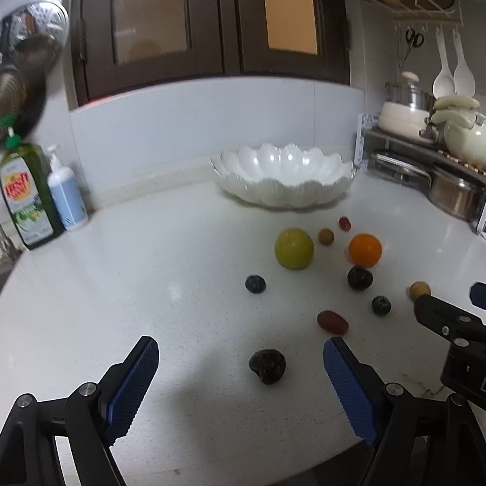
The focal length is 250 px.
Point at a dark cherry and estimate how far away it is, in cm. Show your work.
Location: (266, 364)
Opposite edges: (257, 375), (281, 353)
Size in the image = √((281 - 257)² + (375 - 353)²) = 33 px
Physical size ≈ 2.6 cm
Distance from the camera = focal length × physical size / size in the image = 250 × 2.6 / 33 = 19.7 cm
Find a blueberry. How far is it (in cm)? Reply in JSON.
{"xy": [381, 305], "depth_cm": 22.7}
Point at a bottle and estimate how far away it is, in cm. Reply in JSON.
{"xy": [63, 183], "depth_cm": 36.8}
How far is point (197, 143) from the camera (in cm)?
51.4
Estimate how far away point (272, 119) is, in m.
0.53
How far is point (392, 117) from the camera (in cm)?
43.8
